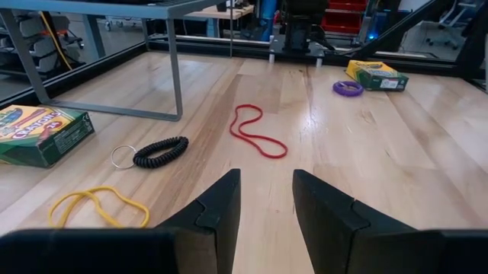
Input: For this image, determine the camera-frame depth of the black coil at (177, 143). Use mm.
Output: 278
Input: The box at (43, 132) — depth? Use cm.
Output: 24.6
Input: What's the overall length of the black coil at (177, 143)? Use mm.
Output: 57
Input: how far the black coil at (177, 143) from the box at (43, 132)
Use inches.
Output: 5.2
